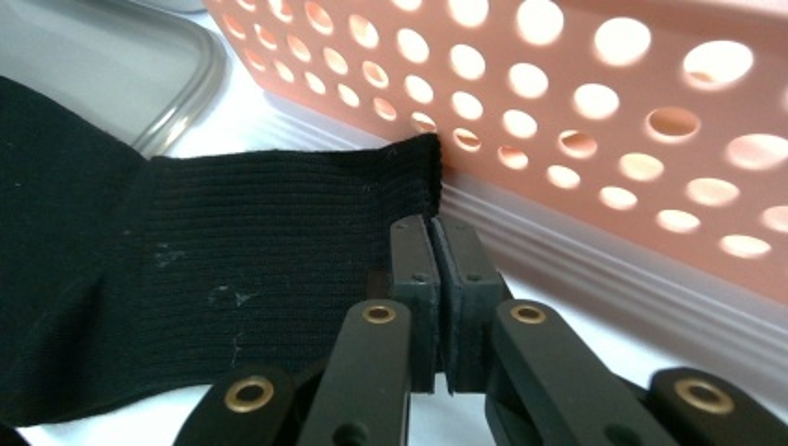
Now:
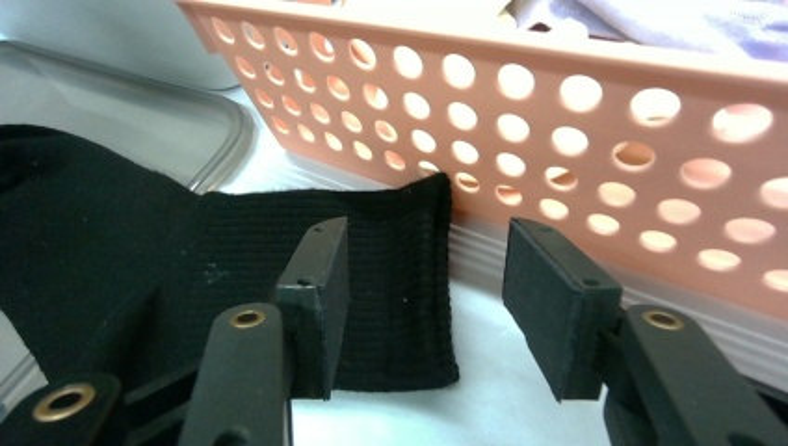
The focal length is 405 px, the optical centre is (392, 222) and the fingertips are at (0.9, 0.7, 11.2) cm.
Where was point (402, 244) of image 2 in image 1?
[391, 213]
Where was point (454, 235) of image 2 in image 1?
[446, 196]
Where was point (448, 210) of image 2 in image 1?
[440, 174]
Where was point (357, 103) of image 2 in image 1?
[342, 38]
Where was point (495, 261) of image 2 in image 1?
[489, 227]
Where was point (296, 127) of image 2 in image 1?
[272, 63]
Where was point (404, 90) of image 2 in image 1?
[398, 25]
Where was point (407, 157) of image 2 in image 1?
[400, 106]
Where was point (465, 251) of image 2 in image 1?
[458, 216]
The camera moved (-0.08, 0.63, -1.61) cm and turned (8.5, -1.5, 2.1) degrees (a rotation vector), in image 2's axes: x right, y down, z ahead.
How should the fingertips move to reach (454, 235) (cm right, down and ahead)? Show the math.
Match in image 1: (446, 196)
Lens distortion: small
Without the rotation = (446, 196) rotated by (-8.5, 1.5, -2.1) degrees = (457, 254)
Disparity in y = 254 - 235 = 19 px
Pixels from centre = 254 - 222 = 32 px
Depth = (focal length · move down - pixels from centre · move ahead) / disparity = (405 · 0.63 - 32 · (-1.61)) / 19 = (255.15 - (-51.52)) / 19 = 306.67 / 19 = 16.1 cm
Right of the camera = (x - centre x) · depth / focal length = (454 - 392) · 16.1 / 405 = 2.5 cm
Down from the camera = (y - centre y) · depth / focal length = (235 - 222) · 16.1 / 405 = 0.5 cm
Offset = (right, down, depth) - fingertips = (2.5, 0.5, 16.1) - (0.9, 0.7, 11.2) = (1.6, -0.2, 4.9) cm
Would closing now pinch that exact spot? no
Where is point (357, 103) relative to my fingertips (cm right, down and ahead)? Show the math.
Match in image 1: (342, 38)
Lens distortion: small
Without the rotation = (342, 38) rotated by (-8.5, 1.5, -2.1) degrees = (350, 108)
Disparity in x = 350 - 357 = -7 px, too small to triangulate
Depth ≈ 13.6 cm
Right of the camera = (x - centre x) · depth / focal length = (357 - 392) · 13.6 / 405 = -1.2 cm
Down from the camera = (y - centre y) · depth / focal length = (103 - 222) · 13.6 / 405 = -4.0 cm
Offset = (right, down, depth) - fingertips = (-1.2, -4.0, 13.6) - (0.9, 0.7, 11.2) = (-2.1, -4.7, 2.4) cm
Would closing now pinch that exact spot? no
